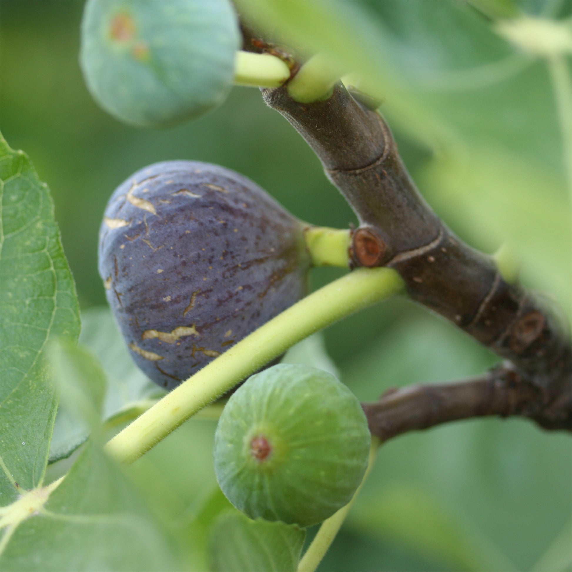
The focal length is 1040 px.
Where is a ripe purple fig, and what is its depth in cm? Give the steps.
Pixel: (197, 264)
Edge pixels: (138, 365), (246, 178)
Size in pixels = sqrt((246 - 138)**2 + (365 - 178)**2) = 216 px
Real size ~ 5.0 cm
Distance = focal length * real size / size in pixels = 1040 * 5.0 / 216 = 24.1 cm
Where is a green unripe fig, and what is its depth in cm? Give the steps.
Pixel: (292, 445)
Edge pixels: (259, 517), (324, 371)
Size in pixels = sqrt((324 - 259)**2 + (517 - 371)**2) = 160 px
Real size ~ 3.1 cm
Distance = focal length * real size / size in pixels = 1040 * 3.1 / 160 = 20.1 cm
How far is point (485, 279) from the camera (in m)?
0.244
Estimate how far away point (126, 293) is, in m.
0.239
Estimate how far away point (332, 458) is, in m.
0.199
